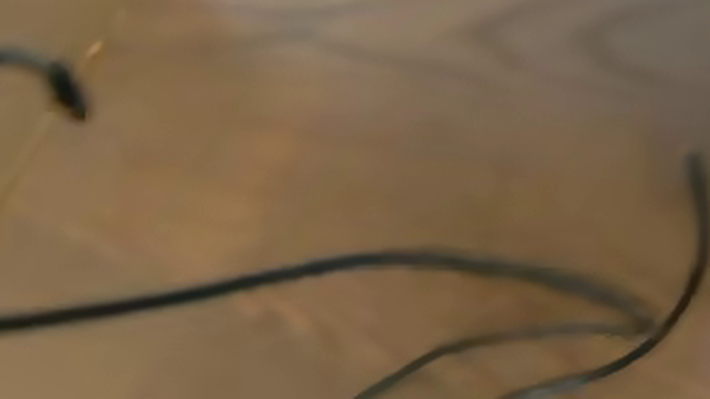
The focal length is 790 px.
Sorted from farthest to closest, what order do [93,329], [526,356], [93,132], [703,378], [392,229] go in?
[93,132], [93,329], [392,229], [526,356], [703,378]

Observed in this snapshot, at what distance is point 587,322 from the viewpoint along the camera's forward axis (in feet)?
1.378

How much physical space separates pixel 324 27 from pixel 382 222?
0.757 ft

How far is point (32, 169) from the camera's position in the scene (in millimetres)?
875

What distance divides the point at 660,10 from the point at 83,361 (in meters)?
0.510

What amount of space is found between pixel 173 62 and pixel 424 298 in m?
0.443

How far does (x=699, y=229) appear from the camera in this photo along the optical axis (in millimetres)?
411

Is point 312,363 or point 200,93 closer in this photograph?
point 312,363

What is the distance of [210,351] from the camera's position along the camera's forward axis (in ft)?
1.876

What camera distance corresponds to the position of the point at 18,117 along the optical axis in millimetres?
880

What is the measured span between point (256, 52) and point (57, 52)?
0.292 meters

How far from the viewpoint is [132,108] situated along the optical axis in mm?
814

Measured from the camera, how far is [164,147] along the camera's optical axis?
0.744 metres

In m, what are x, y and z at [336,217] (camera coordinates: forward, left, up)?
(0.569, 0.012, -0.014)

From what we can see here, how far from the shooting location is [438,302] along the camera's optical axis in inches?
18.95

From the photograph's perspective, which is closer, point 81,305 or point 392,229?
point 392,229

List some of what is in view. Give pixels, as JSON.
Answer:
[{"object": "black cable", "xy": [331, 263]}]

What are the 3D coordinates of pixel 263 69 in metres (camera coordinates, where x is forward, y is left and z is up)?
(0.717, 0.081, 0.116)
